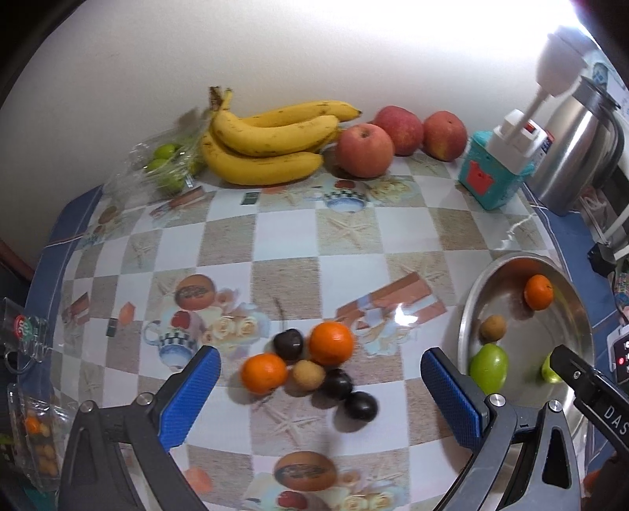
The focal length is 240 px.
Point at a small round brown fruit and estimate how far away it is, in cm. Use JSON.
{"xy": [492, 330], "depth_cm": 17.8}
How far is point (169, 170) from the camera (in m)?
0.26
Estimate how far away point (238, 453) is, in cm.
16.0
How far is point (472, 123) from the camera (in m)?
0.32
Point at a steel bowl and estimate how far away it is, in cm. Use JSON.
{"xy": [494, 295], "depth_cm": 20.5}
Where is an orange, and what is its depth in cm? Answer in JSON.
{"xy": [330, 346], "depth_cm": 17.2}
